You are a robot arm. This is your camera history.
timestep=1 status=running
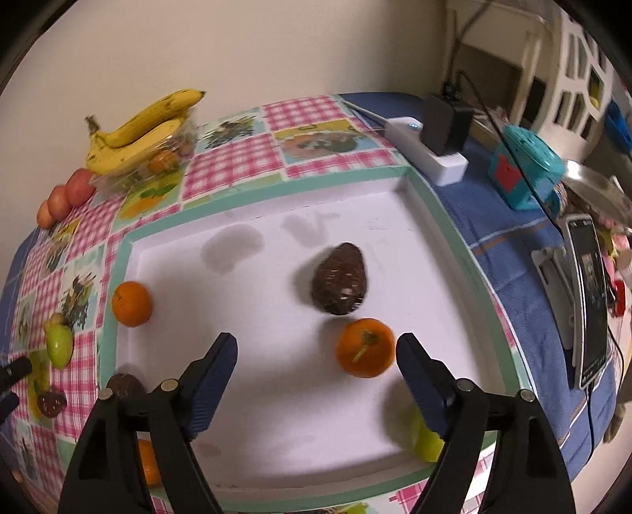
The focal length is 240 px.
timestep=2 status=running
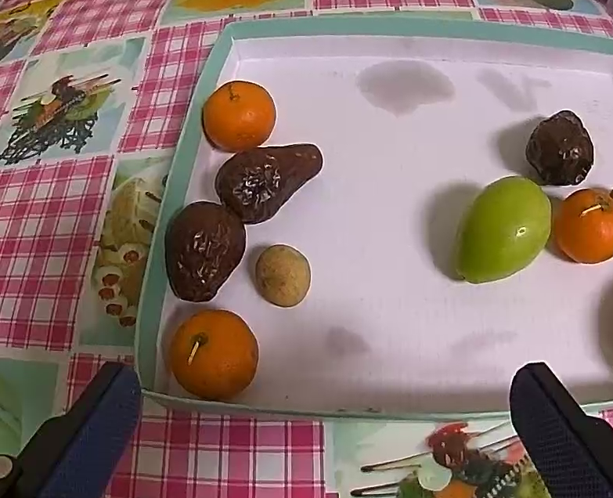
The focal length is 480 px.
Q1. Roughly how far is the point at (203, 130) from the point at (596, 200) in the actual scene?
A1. 8.0 in

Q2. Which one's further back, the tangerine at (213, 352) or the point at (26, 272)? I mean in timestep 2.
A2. The point at (26, 272)

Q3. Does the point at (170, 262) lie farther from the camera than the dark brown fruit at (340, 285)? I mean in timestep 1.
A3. Yes

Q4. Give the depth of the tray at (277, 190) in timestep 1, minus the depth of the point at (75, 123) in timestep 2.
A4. -3.7 in

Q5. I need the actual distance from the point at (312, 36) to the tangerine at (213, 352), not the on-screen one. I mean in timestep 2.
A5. 8.3 in

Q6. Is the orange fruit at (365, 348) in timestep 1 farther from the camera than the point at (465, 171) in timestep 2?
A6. No

